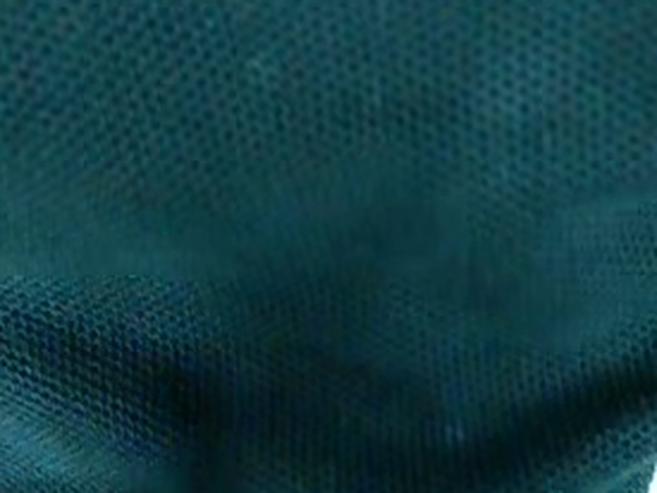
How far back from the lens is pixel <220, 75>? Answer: Somewhere near 6.5 centimetres.
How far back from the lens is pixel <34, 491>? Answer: Somewhere near 8.4 centimetres.
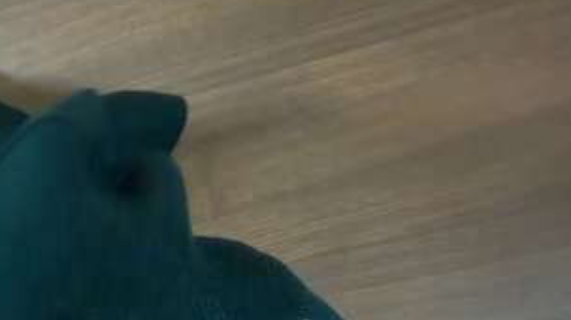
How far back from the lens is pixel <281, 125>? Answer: Somewhere near 47.4 centimetres.
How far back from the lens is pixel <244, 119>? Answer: Somewhere near 47.7 centimetres.
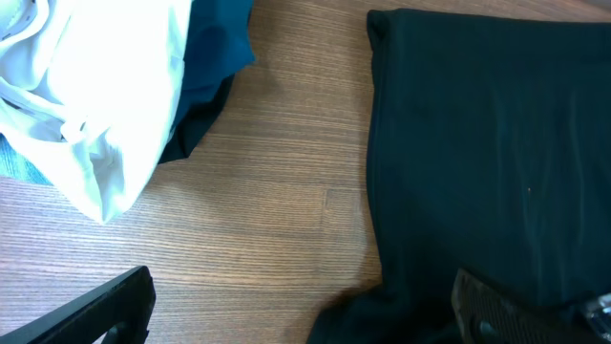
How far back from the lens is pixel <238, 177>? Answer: Somewhere near 28.8 centimetres.
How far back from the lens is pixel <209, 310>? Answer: Somewhere near 27.7 centimetres.
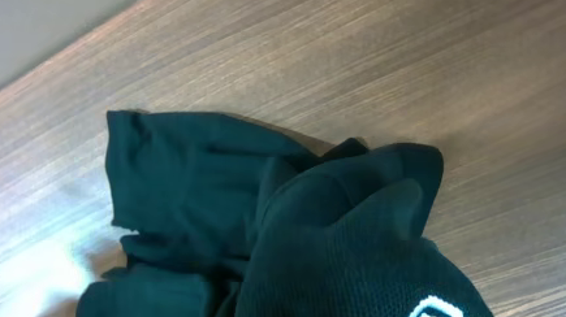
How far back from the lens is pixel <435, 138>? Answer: Somewhere near 41.0 centimetres.
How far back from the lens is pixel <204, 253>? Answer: Somewhere near 47.0 centimetres.
